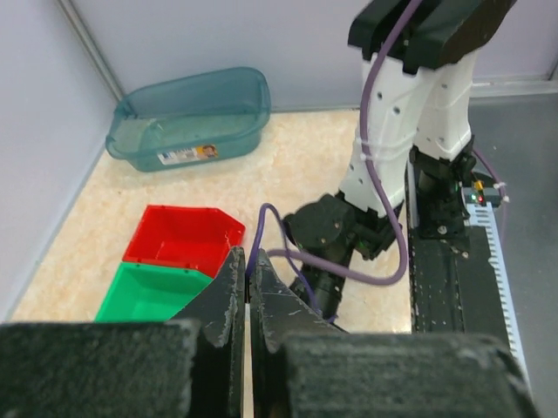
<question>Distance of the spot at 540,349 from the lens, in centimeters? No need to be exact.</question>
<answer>52</answer>
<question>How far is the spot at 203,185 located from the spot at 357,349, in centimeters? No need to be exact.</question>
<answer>78</answer>
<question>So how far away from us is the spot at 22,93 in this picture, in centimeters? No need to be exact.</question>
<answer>72</answer>
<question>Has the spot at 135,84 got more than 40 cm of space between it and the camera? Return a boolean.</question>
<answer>true</answer>
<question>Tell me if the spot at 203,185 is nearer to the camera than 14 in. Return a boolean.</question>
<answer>false</answer>
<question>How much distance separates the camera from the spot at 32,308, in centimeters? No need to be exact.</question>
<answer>67</answer>
